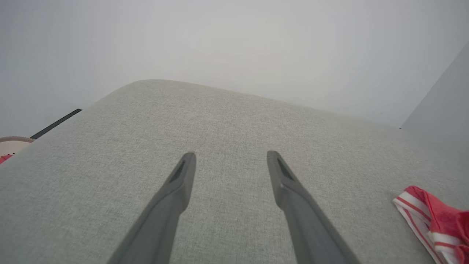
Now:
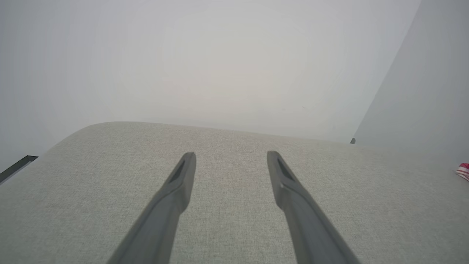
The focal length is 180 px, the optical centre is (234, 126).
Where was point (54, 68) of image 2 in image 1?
[107, 25]
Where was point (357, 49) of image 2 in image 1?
[427, 23]
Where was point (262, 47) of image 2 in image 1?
[317, 12]
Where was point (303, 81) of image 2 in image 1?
[356, 56]
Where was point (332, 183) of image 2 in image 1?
[384, 159]
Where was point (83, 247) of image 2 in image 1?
[142, 176]
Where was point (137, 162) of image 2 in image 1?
[186, 114]
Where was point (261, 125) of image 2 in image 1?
[301, 100]
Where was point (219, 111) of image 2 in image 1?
[259, 80]
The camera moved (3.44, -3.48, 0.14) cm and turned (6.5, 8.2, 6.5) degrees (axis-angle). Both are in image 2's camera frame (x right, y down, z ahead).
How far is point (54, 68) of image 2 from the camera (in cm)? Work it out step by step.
In image 1: (107, 25)
Lens distortion: too large to triangulate
Estimated depth: about 51.2 cm
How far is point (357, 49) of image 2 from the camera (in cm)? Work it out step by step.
In image 1: (427, 23)
Lens distortion: too large to triangulate
Estimated depth: about 52.4 cm
